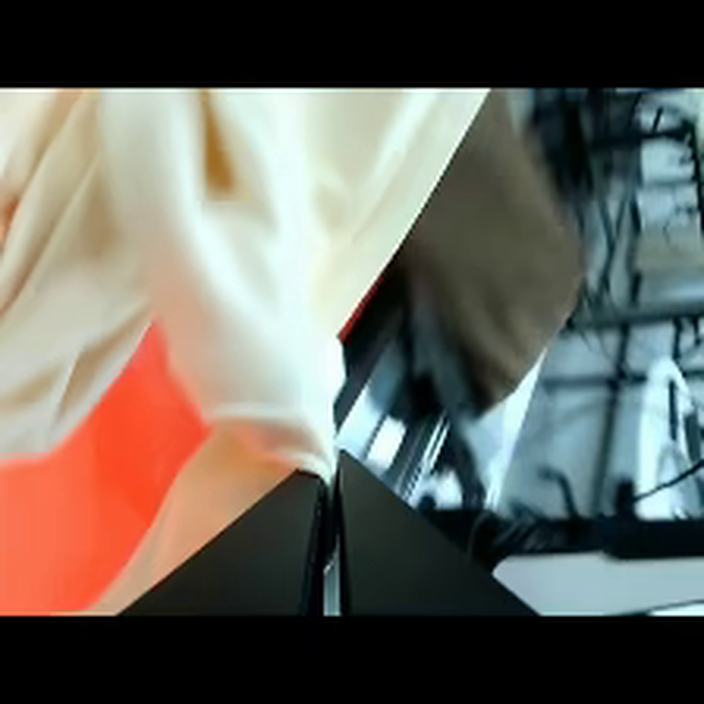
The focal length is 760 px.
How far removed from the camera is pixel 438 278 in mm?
611

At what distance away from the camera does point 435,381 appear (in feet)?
2.365

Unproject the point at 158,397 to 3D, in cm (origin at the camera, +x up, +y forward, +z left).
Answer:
(-2.0, 44.9, 10.1)

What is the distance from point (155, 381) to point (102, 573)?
0.113 m

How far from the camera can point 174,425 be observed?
462mm

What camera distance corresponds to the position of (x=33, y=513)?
1.273ft

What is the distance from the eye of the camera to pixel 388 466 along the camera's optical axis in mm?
670

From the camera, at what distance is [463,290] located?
0.620 meters

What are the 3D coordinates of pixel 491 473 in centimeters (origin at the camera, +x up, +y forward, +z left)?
(-11.4, 79.1, -17.2)

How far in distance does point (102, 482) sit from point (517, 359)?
16.04 inches

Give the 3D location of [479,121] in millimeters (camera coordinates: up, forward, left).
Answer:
(185, 572, -115)

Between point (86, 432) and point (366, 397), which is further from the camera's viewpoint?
point (366, 397)

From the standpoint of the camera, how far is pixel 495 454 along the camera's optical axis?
31.08 inches

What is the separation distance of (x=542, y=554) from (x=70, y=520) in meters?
0.358

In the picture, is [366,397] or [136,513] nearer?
[136,513]

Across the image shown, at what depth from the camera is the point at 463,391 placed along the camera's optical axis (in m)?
0.716

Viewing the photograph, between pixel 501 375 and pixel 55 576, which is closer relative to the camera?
pixel 55 576

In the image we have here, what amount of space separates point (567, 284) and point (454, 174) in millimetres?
169

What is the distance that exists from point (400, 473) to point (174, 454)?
0.896 ft

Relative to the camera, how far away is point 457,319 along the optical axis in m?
0.642

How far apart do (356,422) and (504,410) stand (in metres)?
0.243
